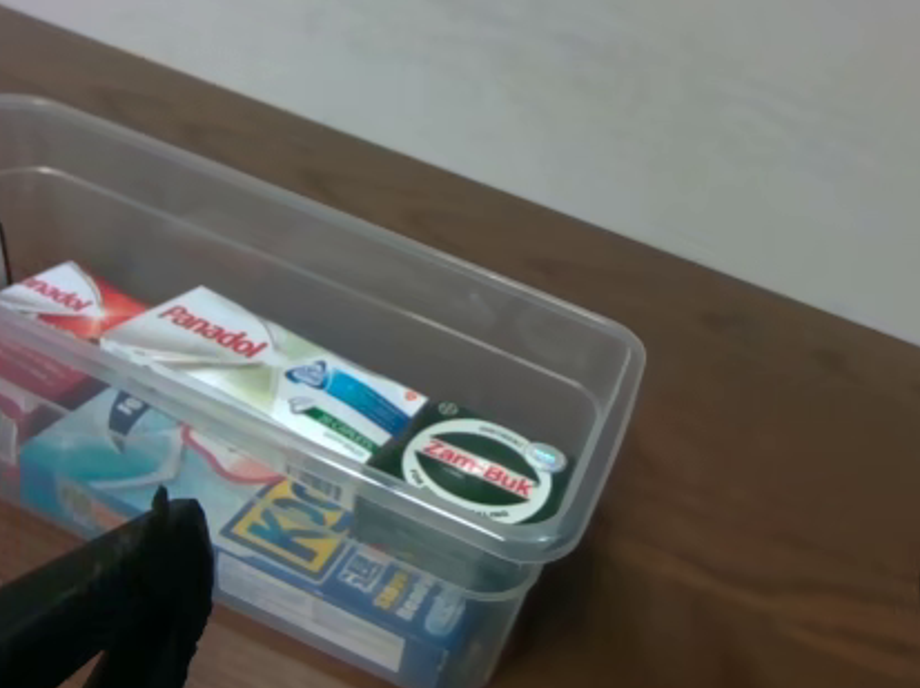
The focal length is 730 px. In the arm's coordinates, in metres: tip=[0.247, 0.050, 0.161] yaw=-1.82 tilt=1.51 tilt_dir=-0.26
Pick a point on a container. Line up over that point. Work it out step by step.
Container: at (110, 201)
Going straight down, the gripper lands: below the picture
Offset right in the picture ≈ -0.208 m
Offset up in the picture ≈ 0.261 m
Picture right, in the arm's axes = (cos(yaw), sin(yaw)) = (cos(-1.82), sin(-1.82)) = (-0.247, -0.969)
Picture up, in the arm's axes = (-sin(yaw), cos(yaw)) = (0.969, -0.247)
Move = offset right * picture right + offset up * picture up = -0.208 * (-0.247, -0.969) + 0.261 * (0.969, -0.247) = (0.304, 0.137) m
Target = tip + move = (0.247, 0.050) + (0.304, 0.137) = (0.551, 0.187) m
Length of the move = sqrt(0.304^2 + 0.137^2) = 0.333 m
Lined up to begin with (within 0.02 m)? 0.333 >= 0.02, so no
